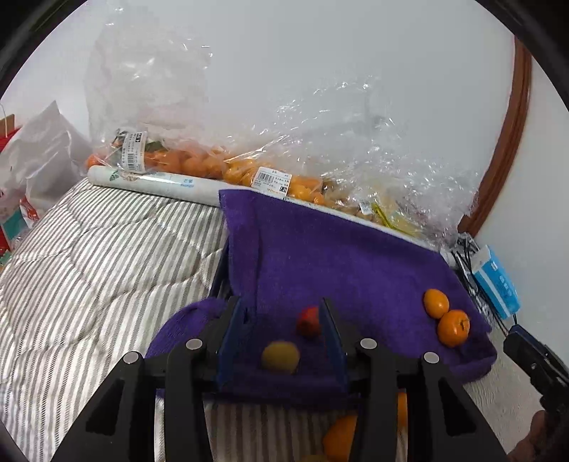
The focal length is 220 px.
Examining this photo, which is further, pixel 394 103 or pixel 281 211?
pixel 394 103

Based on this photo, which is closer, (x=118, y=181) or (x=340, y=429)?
(x=340, y=429)

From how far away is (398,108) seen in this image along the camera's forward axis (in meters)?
0.331

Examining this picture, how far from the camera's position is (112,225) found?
7.60 inches

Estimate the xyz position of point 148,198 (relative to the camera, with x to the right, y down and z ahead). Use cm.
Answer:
(-17.9, -6.6, 25.0)

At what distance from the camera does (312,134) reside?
0.324 m

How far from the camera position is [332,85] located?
0.293m

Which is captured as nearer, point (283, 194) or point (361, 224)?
point (361, 224)

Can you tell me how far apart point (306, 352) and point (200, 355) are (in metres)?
0.102

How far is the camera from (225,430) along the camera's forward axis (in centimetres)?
9.5

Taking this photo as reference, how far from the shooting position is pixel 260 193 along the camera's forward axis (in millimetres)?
250

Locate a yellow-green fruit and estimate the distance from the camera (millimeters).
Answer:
(280,356), 124 millimeters

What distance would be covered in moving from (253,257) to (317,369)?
4.36 inches

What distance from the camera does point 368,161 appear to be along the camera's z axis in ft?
1.130

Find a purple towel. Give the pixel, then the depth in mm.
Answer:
(342, 256), 260 mm

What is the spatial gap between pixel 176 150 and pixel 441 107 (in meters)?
0.555

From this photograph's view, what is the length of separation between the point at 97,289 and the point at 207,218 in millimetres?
152

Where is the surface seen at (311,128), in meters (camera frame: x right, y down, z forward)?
(0.050, -0.195, 0.318)

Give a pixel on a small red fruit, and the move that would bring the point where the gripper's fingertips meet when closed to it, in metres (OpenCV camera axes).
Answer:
(308, 321), offset (0.021, 0.022, 0.026)

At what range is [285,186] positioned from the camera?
313 millimetres
